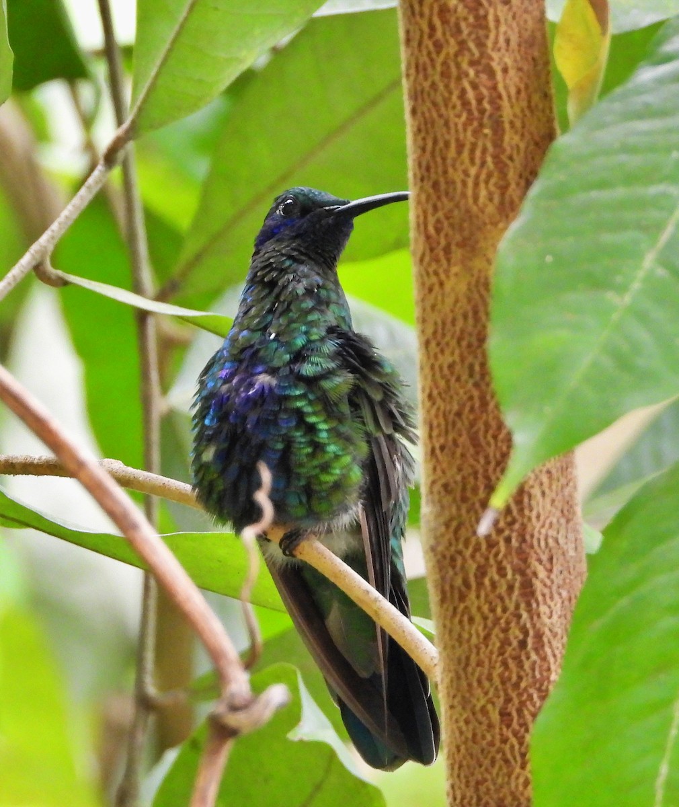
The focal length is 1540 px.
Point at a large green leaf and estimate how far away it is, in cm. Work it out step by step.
Location: (305, 146)
Edge pixels: (184, 301), (394, 13)
Apparent size = sqrt((394 - 184)**2 + (301 - 13)**2) = 356 px
True size ~ 7.5 cm
Depth = focal length * true size / apparent size = 1540 * 7.5 / 356 = 32.4 cm
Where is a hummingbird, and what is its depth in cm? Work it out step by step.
Location: (321, 461)
Edge pixels: (277, 199), (381, 768)
Apparent size = sqrt((381 - 277)**2 + (768 - 199)**2) = 578 px
True size ~ 11.0 cm
Depth = focal length * true size / apparent size = 1540 * 11.0 / 578 = 29.3 cm
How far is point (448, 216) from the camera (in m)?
0.213
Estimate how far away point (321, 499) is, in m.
0.292
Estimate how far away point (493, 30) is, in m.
0.213
